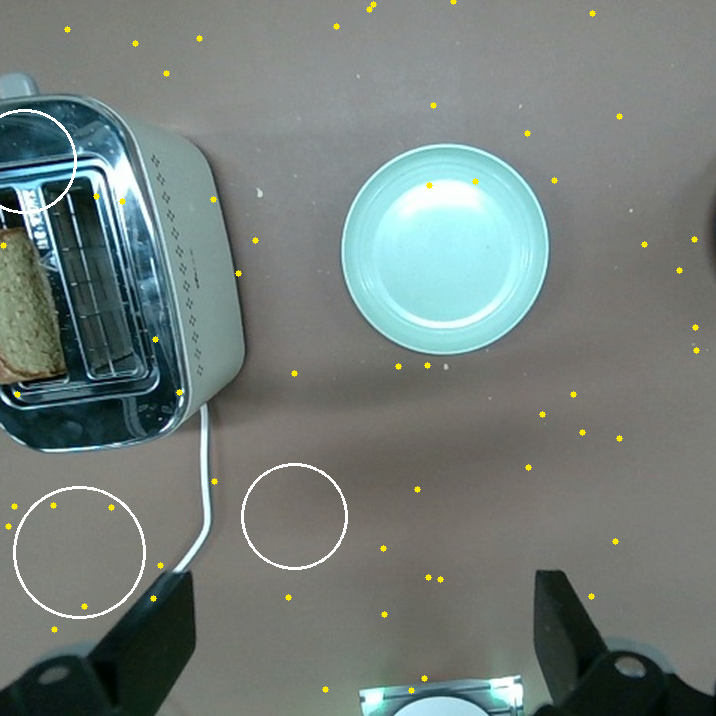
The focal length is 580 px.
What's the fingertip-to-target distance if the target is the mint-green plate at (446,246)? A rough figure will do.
0.45 m
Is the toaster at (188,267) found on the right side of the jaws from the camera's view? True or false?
false
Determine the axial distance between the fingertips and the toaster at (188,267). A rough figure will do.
0.29 m
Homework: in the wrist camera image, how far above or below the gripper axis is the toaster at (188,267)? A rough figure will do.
0.11 m up
